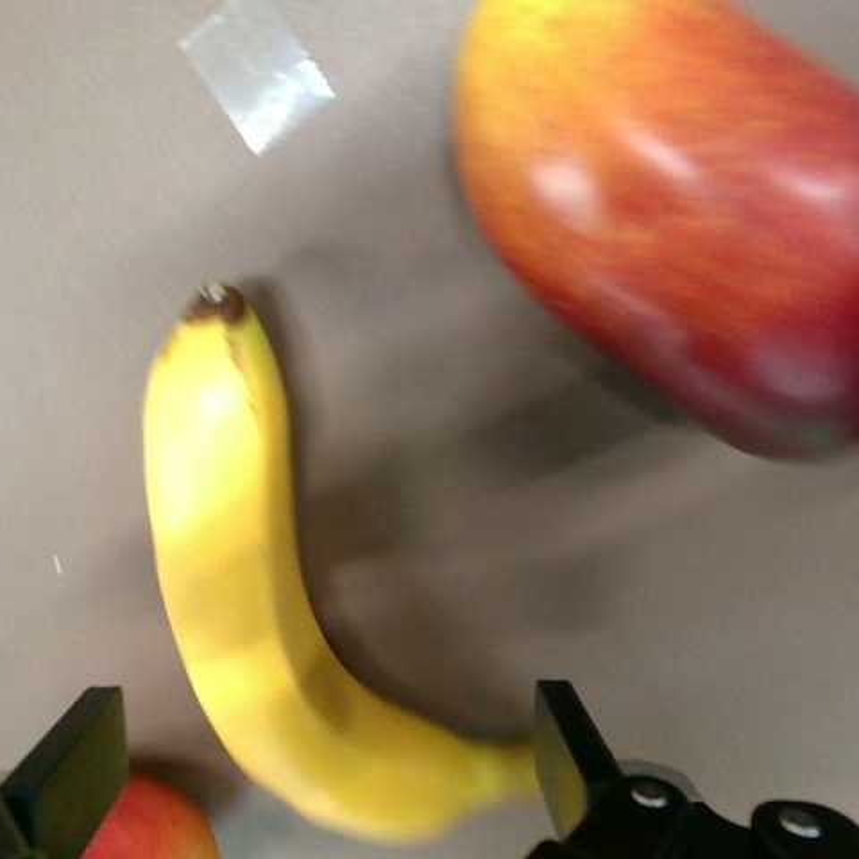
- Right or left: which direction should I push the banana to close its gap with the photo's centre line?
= right
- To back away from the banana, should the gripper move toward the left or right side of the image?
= right
